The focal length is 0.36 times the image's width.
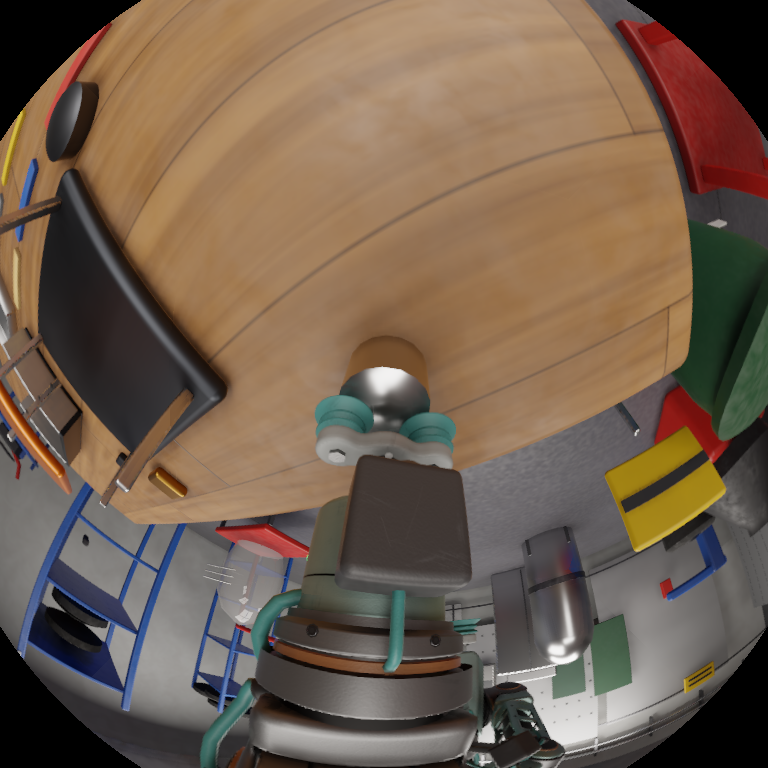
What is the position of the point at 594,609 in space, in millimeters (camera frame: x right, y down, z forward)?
(3405, 3648, 2373)

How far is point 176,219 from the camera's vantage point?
11.9cm

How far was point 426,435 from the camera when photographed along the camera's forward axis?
5.32 inches

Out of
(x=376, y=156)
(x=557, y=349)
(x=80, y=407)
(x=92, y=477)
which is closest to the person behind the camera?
(x=376, y=156)

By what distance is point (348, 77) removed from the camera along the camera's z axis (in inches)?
2.92

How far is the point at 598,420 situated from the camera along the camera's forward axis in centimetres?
130.0

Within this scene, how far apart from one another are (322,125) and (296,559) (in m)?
4.269

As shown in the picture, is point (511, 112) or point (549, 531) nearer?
point (511, 112)

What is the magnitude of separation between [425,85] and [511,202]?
0.078 meters

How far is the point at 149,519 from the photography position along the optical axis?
58.5 cm

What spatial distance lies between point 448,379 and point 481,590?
560.4 centimetres

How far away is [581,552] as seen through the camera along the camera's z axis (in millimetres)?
2966

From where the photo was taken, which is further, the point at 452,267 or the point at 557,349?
the point at 557,349

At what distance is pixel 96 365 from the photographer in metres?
0.172

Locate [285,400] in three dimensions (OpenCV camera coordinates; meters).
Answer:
(-0.077, 0.013, 0.204)

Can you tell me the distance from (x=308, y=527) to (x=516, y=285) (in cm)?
277.3

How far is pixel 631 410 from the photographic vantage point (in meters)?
1.237

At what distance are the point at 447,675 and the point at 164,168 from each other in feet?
0.891

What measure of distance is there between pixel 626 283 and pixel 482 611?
5609mm

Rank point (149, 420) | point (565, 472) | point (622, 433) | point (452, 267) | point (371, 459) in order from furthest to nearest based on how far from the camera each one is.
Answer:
point (565, 472) > point (622, 433) > point (149, 420) > point (452, 267) > point (371, 459)

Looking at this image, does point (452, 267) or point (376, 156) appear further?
point (452, 267)

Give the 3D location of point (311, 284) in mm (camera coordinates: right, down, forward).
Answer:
(-42, -58, 148)

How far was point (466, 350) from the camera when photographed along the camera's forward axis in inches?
6.58
